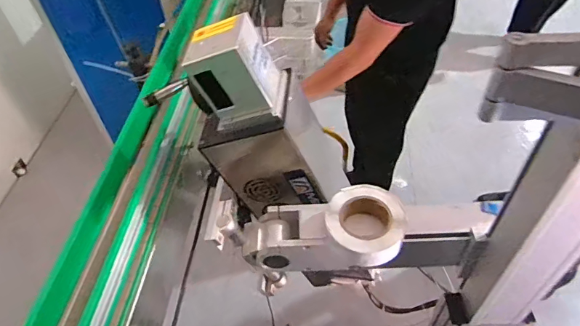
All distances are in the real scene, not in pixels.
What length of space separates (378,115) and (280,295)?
783 millimetres

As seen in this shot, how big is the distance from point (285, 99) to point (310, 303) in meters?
1.119

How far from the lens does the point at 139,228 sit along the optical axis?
0.736m

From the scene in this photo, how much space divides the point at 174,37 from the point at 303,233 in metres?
0.622

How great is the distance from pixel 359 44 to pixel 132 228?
99.9 cm

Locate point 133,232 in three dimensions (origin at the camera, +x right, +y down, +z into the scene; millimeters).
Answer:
(-265, 117, 715)

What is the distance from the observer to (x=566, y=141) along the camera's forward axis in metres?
0.457

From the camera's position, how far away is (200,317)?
67.72 inches

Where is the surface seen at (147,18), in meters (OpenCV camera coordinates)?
(-0.477, -0.485, 1.419)

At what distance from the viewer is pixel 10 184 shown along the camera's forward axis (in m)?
2.173

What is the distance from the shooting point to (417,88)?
56.57 inches

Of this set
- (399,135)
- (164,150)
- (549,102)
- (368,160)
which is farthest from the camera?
(368,160)

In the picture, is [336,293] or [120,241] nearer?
[120,241]

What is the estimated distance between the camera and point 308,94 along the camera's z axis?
176.4cm

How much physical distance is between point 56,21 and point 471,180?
185.7 cm

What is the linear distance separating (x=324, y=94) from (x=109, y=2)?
0.842 meters

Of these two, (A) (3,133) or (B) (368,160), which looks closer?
(B) (368,160)

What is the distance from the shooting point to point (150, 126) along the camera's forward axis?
2.835ft

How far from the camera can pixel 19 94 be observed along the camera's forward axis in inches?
87.97

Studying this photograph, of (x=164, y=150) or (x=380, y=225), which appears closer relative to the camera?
(x=380, y=225)

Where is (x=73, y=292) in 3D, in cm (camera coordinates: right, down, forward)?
(-34.4, 20.6, 67.2)

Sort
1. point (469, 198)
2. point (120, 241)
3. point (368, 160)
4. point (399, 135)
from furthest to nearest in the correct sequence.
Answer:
1. point (469, 198)
2. point (368, 160)
3. point (399, 135)
4. point (120, 241)

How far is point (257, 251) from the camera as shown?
748 millimetres
